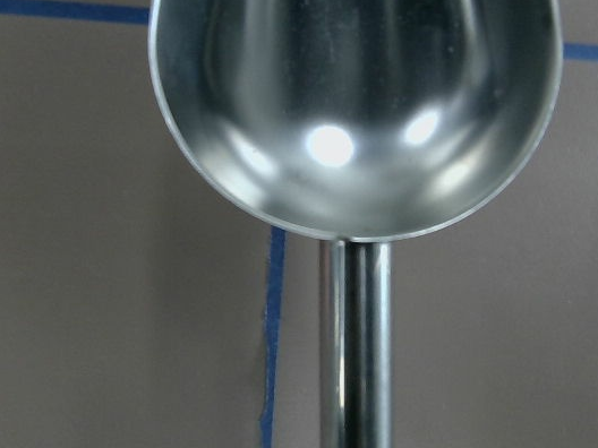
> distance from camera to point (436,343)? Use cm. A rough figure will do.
35
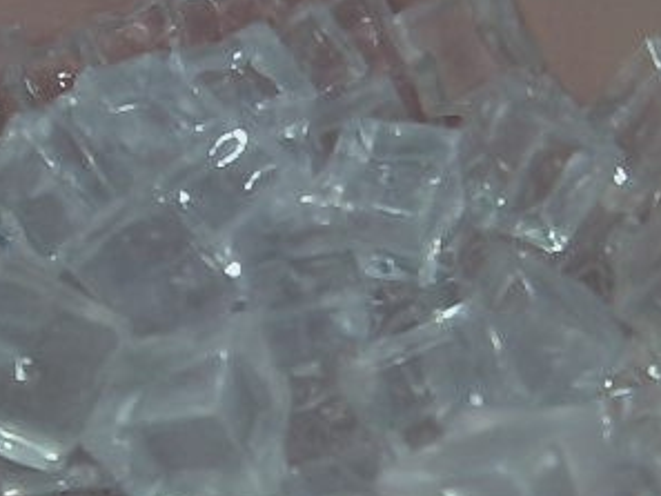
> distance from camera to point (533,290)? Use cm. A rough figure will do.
17
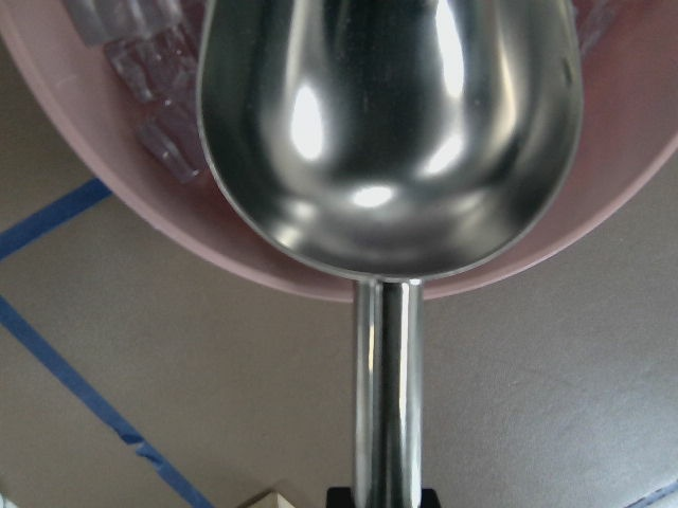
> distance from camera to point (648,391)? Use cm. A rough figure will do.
33
